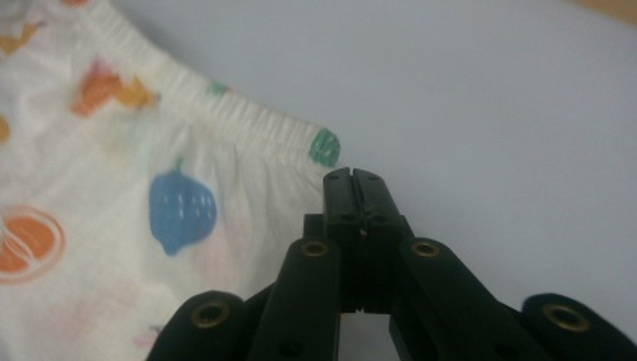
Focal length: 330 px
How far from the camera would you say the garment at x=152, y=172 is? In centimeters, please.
Relative to the camera, the garment at x=152, y=172 sits at a depth of 14.3 cm.
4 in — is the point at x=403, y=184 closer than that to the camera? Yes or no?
No.
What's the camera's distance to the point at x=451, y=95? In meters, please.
The camera is separated from the point at x=451, y=95 by 0.207 m.
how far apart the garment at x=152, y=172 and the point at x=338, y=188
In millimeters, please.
The distance separating the garment at x=152, y=172 and the point at x=338, y=188 is roughly 93 mm.
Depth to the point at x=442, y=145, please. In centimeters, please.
Seen from the camera, the point at x=442, y=145 lies at a depth of 18.8 cm.
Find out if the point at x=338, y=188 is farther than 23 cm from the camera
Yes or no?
No.
